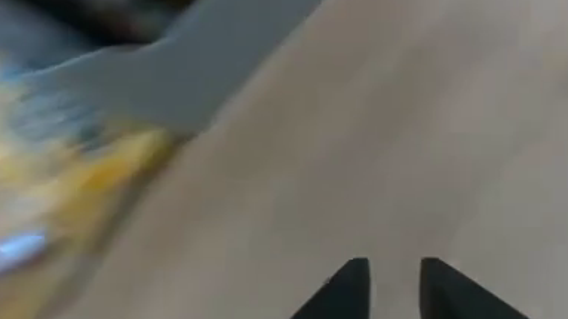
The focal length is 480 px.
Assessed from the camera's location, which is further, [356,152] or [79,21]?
[356,152]

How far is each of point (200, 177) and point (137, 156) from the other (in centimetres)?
3.0

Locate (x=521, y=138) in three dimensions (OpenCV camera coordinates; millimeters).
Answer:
(100, -9, 191)

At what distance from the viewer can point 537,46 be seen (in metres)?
0.205

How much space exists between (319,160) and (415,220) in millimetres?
53

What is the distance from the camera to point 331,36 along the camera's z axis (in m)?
0.246

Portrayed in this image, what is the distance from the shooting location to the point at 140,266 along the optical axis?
231 mm

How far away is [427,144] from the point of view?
205 mm

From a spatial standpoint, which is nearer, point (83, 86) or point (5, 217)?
point (83, 86)

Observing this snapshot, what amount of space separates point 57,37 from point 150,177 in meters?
0.084

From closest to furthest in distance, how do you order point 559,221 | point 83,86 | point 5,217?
point 559,221, point 83,86, point 5,217

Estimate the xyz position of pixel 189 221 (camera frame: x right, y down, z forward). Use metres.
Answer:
(-0.043, 0.030, 0.232)

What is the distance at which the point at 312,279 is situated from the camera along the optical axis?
0.200 metres

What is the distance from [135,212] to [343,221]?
4.10 inches

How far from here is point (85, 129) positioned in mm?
221

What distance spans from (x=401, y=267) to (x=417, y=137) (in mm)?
59

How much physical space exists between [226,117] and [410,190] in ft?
0.330

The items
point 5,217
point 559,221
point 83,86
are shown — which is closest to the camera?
point 559,221

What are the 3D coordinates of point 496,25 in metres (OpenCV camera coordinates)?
(0.098, -0.062, 0.216)

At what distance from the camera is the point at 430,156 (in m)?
0.202

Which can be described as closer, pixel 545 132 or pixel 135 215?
pixel 545 132

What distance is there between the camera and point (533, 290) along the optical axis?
16.7 cm

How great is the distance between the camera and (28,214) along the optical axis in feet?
0.728
